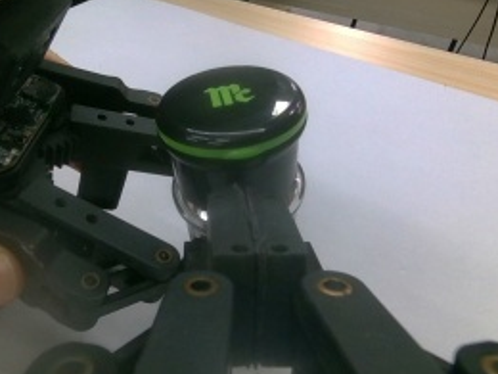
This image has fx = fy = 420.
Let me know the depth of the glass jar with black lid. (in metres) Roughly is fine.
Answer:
0.11 m.
